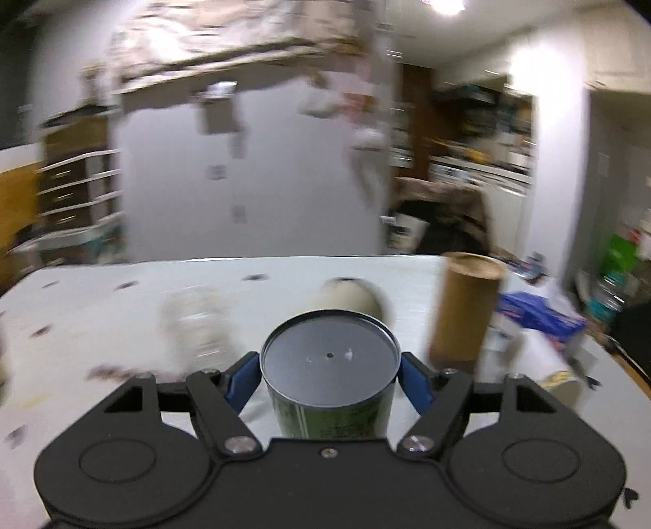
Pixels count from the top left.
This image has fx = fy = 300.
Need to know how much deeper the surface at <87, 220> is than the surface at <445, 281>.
Approximately 564 mm.

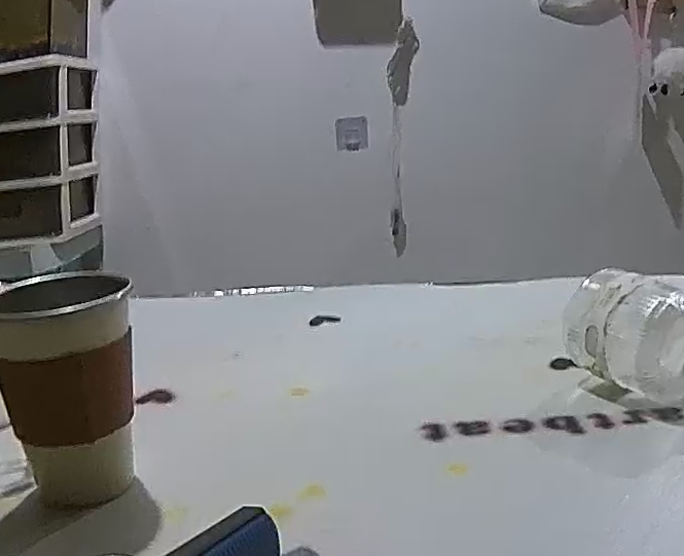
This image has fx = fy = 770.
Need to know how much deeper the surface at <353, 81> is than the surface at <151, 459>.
Approximately 885 mm.

